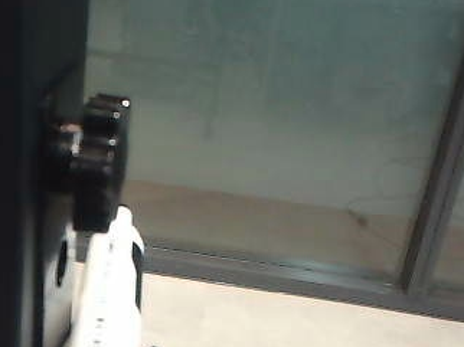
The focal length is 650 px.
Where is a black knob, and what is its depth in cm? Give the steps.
Pixel: (90, 149)
Endpoints: (85, 231), (90, 100)
Span in the image = sqrt((90 - 85)^2 + (231 - 100)^2) = 131 px
Physical span ≈ 2.1 cm
Depth = focal length * physical span / span in the image = 650 * 2.1 / 131 = 10.4 cm
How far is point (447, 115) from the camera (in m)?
1.663
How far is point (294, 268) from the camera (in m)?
1.881
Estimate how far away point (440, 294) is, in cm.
187.7
